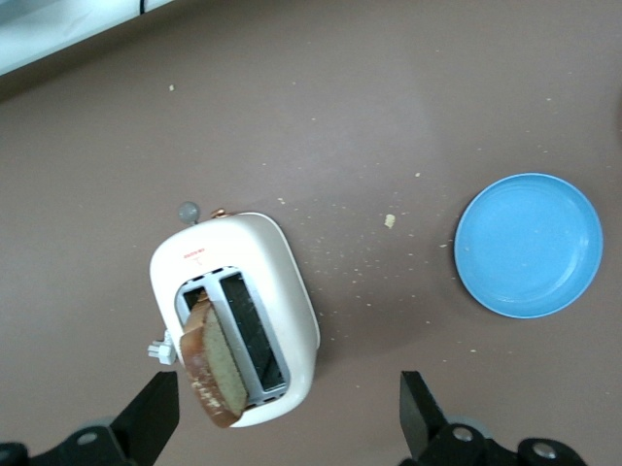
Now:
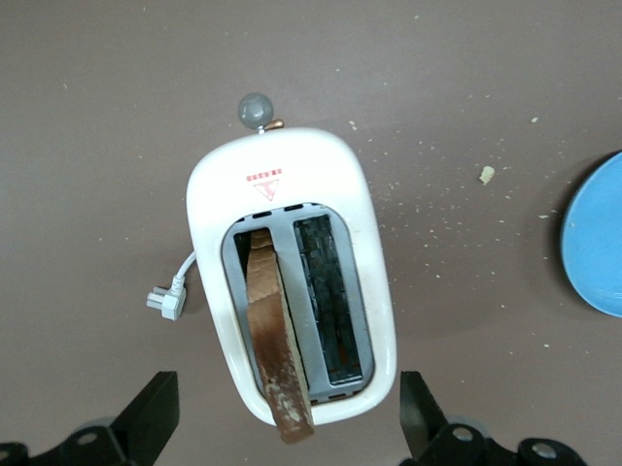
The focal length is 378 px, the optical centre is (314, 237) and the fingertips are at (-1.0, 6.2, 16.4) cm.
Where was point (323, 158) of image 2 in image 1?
[230, 237]
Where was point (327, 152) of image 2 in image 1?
[232, 233]
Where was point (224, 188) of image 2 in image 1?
[171, 265]
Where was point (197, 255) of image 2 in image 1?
[161, 311]
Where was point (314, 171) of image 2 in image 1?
[225, 246]
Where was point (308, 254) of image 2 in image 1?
[233, 301]
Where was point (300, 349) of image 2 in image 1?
[238, 367]
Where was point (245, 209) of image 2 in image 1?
[186, 276]
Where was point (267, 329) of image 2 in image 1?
[190, 348]
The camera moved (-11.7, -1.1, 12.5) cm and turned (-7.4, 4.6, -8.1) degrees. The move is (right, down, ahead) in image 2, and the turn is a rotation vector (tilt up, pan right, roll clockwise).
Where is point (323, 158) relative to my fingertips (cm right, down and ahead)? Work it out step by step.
In image 1: (230, 237)
Lens distortion: small
Corrected for the turn = (230, 237) rotated by (7.4, -4.6, 8.1) degrees = (201, 173)
Parallax in x = 201 - 323 = -122 px
Pixels from centre = 201 - 314 = -113 px
Depth = (focal length * move right - pixels from centre * move ahead) / parallax = (378 * (-11.7) - (-113) * 12.5) / (-122) = (-4422.6 - (-1412.5)) / (-122) = -3010.1 / (-122) = 24.7 cm
Right of the camera = (x - centre x) * depth / focal length = (323 - 314) * 24.7 / 378 = 0.6 cm
Down from the camera = (y - centre y) * depth / focal length = (158 - 237) * 24.7 / 378 = -5.2 cm
Offset = (right, down, depth) - fingertips = (0.6, -5.2, 24.7) - (-1.0, 6.2, 16.4) = (1.6, -11.4, 8.3) cm
Between the fingers? no
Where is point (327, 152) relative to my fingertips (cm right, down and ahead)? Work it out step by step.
In image 1: (232, 233)
Lens distortion: small
Corrected for the turn = (232, 233) rotated by (7.4, -4.6, 8.1) degrees = (203, 169)
Parallax in x = 203 - 327 = -124 px
Pixels from centre = 203 - 314 = -111 px
Depth = (focal length * move right - pixels from centre * move ahead) / parallax = (378 * (-11.7) - (-111) * 12.5) / (-124) = (-4422.6 - (-1387.5)) / (-124) = -3035.1 / (-124) = 24.5 cm
Right of the camera = (x - centre x) * depth / focal length = (327 - 314) * 24.5 / 378 = 0.8 cm
Down from the camera = (y - centre y) * depth / focal length = (152 - 237) * 24.5 / 378 = -5.5 cm
Offset = (right, down, depth) - fingertips = (0.8, -5.5, 24.5) - (-1.0, 6.2, 16.4) = (1.8, -11.7, 8.1) cm
Between the fingers? no
